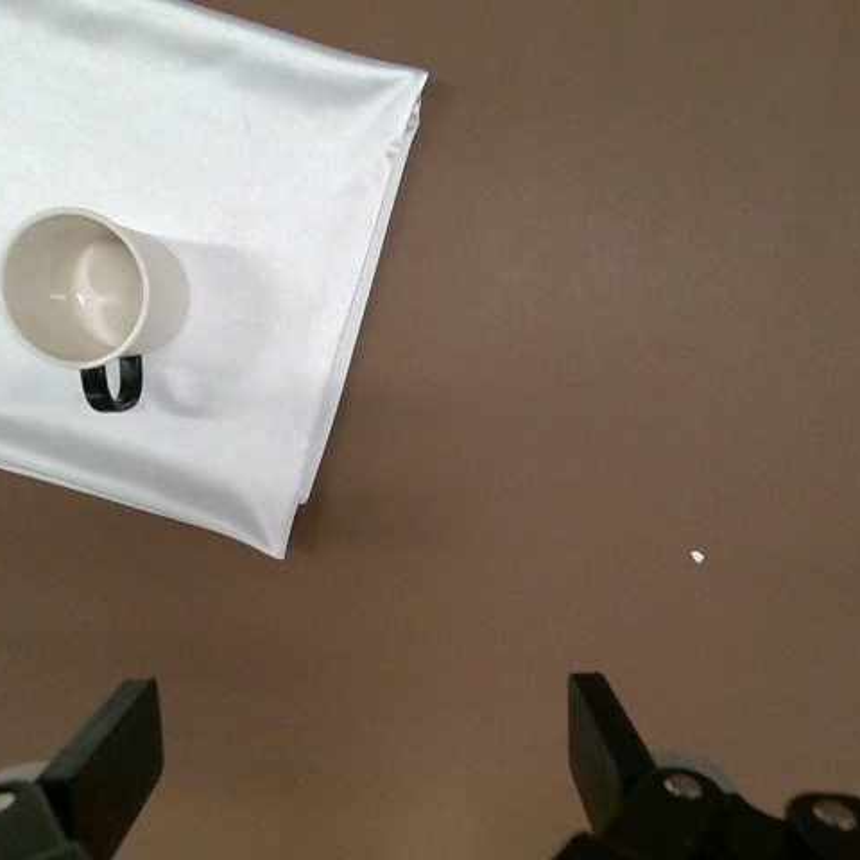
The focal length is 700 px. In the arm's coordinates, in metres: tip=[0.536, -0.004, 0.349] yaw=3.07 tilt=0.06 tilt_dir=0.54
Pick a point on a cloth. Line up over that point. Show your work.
Cloth: pixel (232, 138)
Spot straight below the gripper: (415, 444)
Gap right in the picture ~ -0.123 m
Gap up in the picture ~ 0.215 m
Picture right, in the arm's axes = (cos(yaw), sin(yaw)) = (cos(3.07), sin(3.07)) = (-0.997, 0.072)
Picture up, in the arm's axes = (-sin(yaw), cos(yaw)) = (-0.072, -0.997)
Move = gap right * picture right + gap up * picture up = -0.123 * (-0.997, 0.072) + 0.215 * (-0.072, -0.997) = (0.107, -0.223) m
Target = tip + move = (0.536, -0.004) + (0.107, -0.223) = (0.643, -0.227) m
Distance to move = sqrt(0.107**2 + (-0.223)**2) = 0.247 m
Already lined up (within 0.02 m)? 0.247 >= 0.02, so no
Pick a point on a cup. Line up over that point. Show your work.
Cup: pixel (92, 291)
Spot straight below the gripper: (415, 444)
Gap right in the picture ~ -0.230 m
Gap up in the picture ~ 0.114 m
Picture right, in the arm's axes = (cos(yaw), sin(yaw)) = (cos(3.07), sin(3.07)) = (-0.997, 0.072)
Picture up, in the arm's axes = (-sin(yaw), cos(yaw)) = (-0.072, -0.997)
Move = gap right * picture right + gap up * picture up = -0.230 * (-0.997, 0.072) + 0.114 * (-0.072, -0.997) = (0.221, -0.130) m
Target = tip + move = (0.536, -0.004) + (0.221, -0.130) = (0.757, -0.134) m
Distance to move = sqrt(0.221**2 + (-0.130)**2) = 0.256 m
Already lined up (within 0.02 m)? 0.256 >= 0.02, so no
